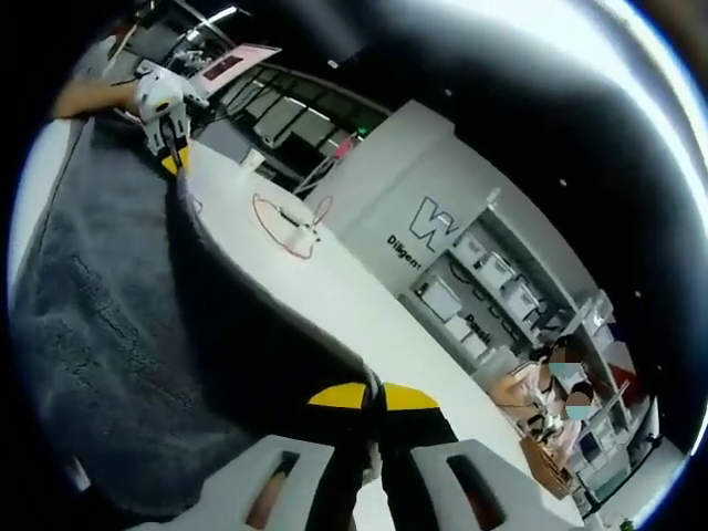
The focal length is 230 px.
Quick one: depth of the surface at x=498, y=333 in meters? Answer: 2.36 m
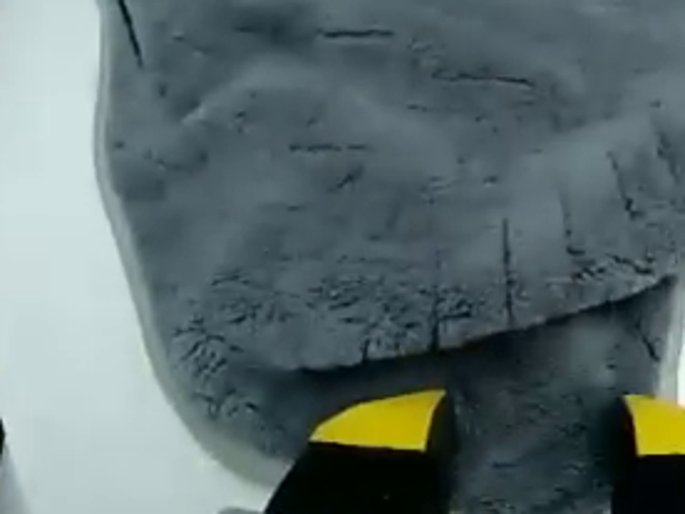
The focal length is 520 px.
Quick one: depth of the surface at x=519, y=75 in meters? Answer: 0.16 m
